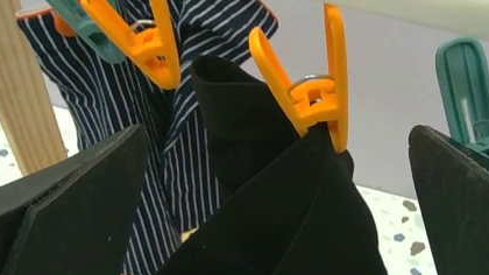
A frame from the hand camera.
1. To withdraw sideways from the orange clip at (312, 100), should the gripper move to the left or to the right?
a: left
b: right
a
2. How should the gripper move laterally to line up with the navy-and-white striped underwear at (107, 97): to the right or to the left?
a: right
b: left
b
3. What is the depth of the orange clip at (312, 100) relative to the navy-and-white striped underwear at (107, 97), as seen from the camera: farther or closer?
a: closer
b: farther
a
